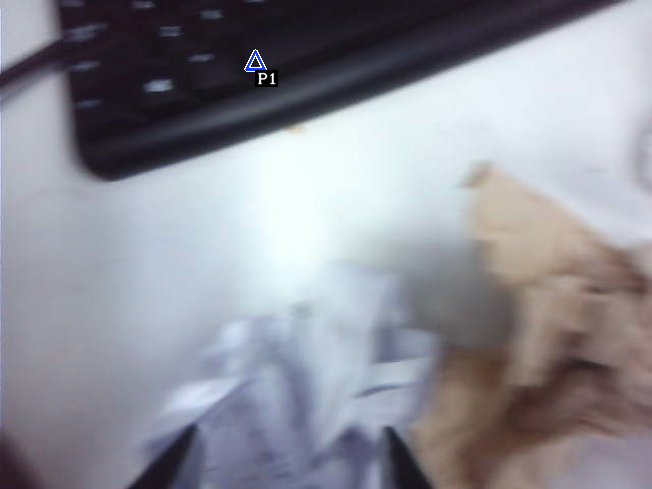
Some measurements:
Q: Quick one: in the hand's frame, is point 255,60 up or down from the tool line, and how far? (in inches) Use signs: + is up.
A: 2
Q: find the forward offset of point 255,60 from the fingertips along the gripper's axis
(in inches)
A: 5
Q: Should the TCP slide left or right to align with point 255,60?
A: left
